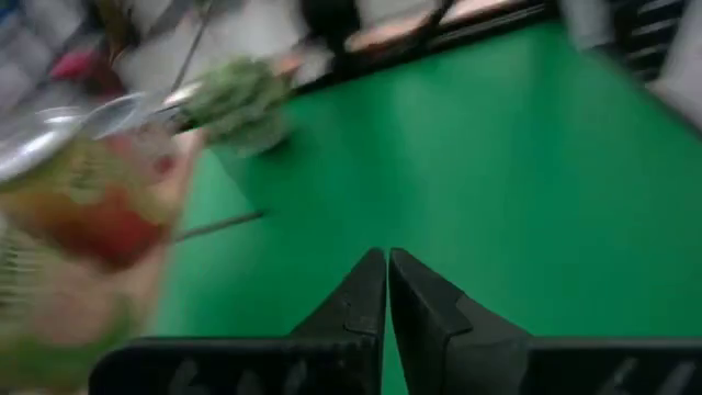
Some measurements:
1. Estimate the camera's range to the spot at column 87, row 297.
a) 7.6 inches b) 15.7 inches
a) 7.6 inches
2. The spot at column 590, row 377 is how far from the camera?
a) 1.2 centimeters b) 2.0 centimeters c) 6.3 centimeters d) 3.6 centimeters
d) 3.6 centimeters
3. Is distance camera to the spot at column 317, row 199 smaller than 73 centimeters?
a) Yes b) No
a) Yes
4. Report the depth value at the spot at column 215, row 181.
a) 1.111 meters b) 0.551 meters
b) 0.551 meters
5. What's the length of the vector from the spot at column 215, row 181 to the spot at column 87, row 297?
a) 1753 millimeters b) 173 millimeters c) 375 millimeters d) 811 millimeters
c) 375 millimeters
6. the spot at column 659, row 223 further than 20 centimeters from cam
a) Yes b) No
a) Yes
